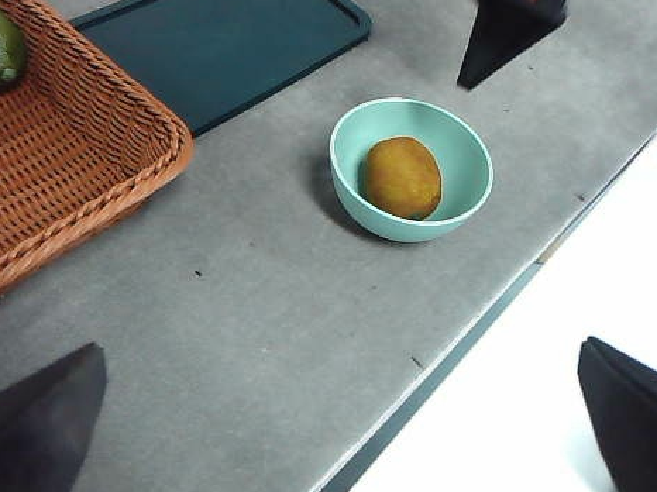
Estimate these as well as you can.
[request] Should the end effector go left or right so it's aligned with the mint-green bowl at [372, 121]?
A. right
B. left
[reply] A. right
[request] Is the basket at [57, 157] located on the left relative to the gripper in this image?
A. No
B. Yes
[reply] B. Yes
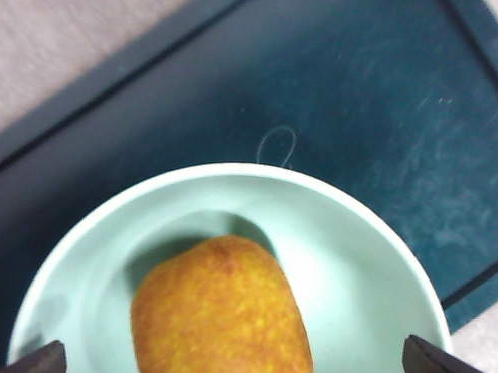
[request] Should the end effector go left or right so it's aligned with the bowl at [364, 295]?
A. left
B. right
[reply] B. right
